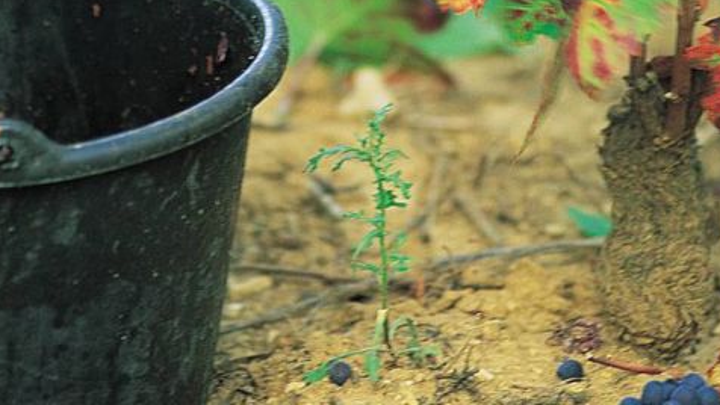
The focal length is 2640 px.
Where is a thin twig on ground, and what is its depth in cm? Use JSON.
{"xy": [409, 280], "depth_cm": 164.2}
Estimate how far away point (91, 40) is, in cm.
155.7
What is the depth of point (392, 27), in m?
2.054
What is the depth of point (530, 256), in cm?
166.5
